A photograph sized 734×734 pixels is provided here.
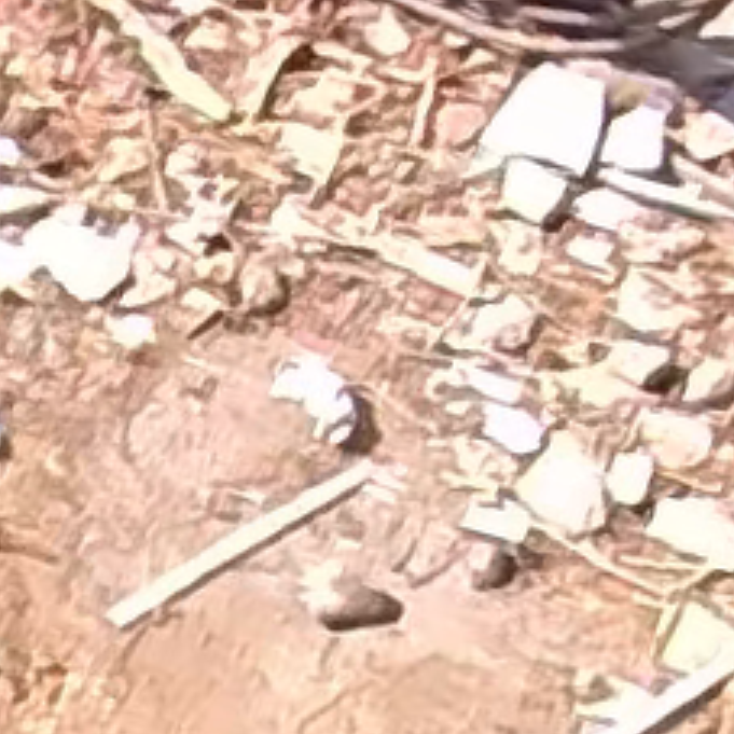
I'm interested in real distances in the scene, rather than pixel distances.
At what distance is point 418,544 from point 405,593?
0.038 metres

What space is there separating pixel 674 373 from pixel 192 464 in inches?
13.19

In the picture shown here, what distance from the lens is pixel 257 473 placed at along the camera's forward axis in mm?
1175

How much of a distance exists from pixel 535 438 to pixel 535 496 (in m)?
0.050

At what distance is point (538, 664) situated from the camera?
3.586ft

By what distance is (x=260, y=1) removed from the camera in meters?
1.502

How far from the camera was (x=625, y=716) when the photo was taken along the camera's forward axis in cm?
107.1

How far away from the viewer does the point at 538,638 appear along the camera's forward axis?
1110 millimetres

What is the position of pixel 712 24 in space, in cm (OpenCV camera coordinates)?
(29.0, -28.7, 152.4)

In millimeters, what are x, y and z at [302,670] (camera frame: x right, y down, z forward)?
(-38, 180, 1088)

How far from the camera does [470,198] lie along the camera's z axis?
1.360m

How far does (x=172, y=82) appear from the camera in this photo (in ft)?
4.731

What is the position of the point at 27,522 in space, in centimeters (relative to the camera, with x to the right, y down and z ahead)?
(-21.1, 9.6, 113.7)

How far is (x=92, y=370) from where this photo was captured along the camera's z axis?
122.8cm

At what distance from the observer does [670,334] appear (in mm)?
1274
